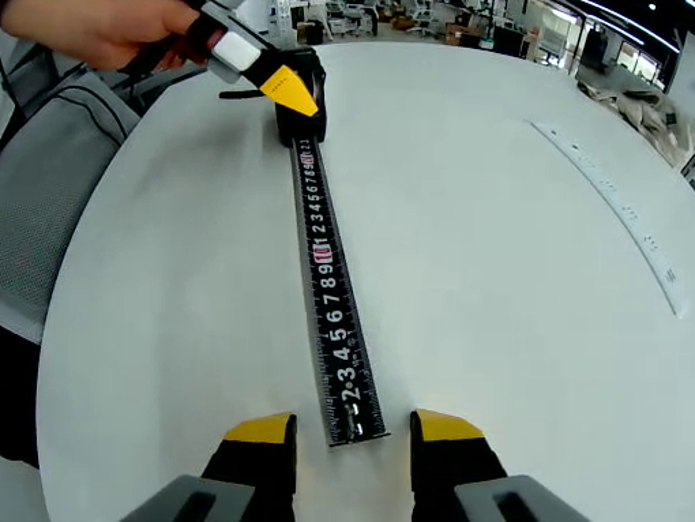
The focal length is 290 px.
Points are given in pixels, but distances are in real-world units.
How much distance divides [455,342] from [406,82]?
1.210 feet

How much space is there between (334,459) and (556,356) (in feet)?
0.449

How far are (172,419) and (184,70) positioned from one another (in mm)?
1180

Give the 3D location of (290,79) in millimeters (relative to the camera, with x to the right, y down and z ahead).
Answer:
(-43, -137, 184)

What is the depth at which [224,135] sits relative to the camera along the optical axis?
0.279 m

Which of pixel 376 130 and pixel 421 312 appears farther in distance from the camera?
pixel 376 130

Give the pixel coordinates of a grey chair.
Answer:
(10,216)

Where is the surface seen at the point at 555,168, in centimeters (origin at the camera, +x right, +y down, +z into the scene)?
(21.8, -10.2, 23.6)

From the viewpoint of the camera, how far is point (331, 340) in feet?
0.435

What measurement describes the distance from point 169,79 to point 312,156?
107.0 centimetres

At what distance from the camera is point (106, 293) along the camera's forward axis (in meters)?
0.167

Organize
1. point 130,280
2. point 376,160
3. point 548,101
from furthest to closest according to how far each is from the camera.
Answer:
point 548,101
point 376,160
point 130,280

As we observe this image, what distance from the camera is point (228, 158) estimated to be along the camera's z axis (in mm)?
249

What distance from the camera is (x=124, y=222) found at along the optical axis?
211 millimetres

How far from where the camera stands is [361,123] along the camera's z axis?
0.273 m

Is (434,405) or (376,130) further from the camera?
(376,130)

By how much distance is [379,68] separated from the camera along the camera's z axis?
392 mm

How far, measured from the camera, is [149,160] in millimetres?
272
